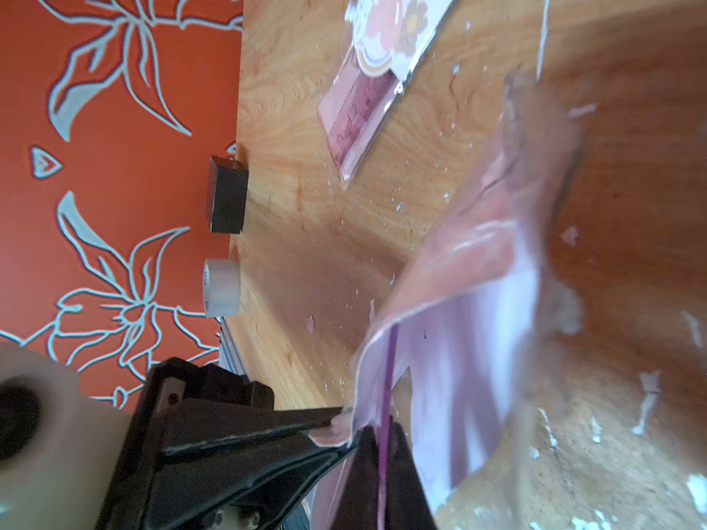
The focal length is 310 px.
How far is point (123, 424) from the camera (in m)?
0.13
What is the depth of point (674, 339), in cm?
9.3
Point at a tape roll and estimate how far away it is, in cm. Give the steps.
Position in the image: (220, 286)
Endpoints: (221, 259), (221, 317)
Size in pixels = 317 - 259 = 58 px
True size ~ 9.5 cm
Depth = focal length * true size / size in pixels = 310 * 9.5 / 58 = 50.8 cm
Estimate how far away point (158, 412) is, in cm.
13.7
